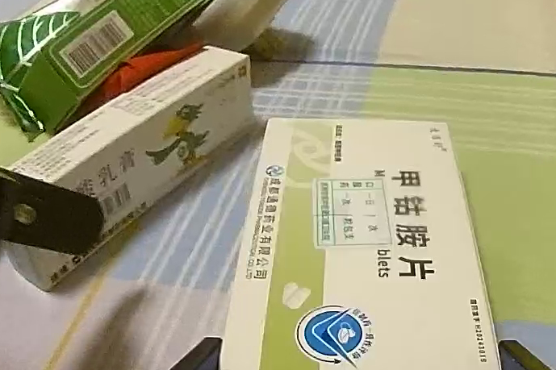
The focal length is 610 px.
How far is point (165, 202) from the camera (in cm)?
23.2
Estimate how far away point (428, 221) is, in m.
0.163
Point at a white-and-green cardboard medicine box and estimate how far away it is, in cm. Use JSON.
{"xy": [360, 320], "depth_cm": 13.8}
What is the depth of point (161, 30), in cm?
26.9
